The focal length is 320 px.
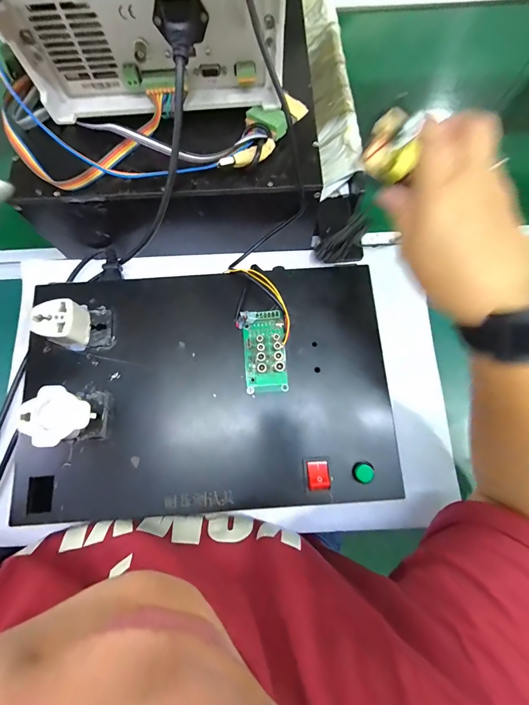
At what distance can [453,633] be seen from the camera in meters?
0.175

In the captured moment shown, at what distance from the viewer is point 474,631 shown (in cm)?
17.4

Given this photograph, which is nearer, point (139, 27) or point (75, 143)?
point (139, 27)

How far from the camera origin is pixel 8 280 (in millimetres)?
396

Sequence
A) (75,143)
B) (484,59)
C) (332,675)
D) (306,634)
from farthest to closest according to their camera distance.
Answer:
(484,59), (75,143), (306,634), (332,675)

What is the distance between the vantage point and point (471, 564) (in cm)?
21.0

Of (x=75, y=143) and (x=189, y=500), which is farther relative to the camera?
(x=75, y=143)

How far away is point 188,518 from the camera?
30.4 cm

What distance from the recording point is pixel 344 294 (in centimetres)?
32.4

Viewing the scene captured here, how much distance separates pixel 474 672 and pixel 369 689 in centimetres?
5.3

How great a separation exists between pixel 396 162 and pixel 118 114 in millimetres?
266

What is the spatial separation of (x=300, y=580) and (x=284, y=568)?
1.7 cm

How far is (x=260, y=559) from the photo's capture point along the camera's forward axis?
9.93 inches

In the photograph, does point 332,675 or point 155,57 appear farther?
point 155,57

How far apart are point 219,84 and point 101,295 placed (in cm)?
22.9

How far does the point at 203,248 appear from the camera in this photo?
384 mm

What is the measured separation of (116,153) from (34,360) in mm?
213

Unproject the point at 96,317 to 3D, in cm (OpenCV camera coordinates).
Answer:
(-16.7, -3.5, 31.8)

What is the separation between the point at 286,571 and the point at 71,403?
215 millimetres

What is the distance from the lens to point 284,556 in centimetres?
25.4

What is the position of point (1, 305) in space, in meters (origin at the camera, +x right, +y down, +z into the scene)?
(-0.335, -0.059, 0.406)

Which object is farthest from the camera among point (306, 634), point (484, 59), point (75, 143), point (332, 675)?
point (484, 59)

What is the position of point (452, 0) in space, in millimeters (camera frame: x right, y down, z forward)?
(302, -565, 512)
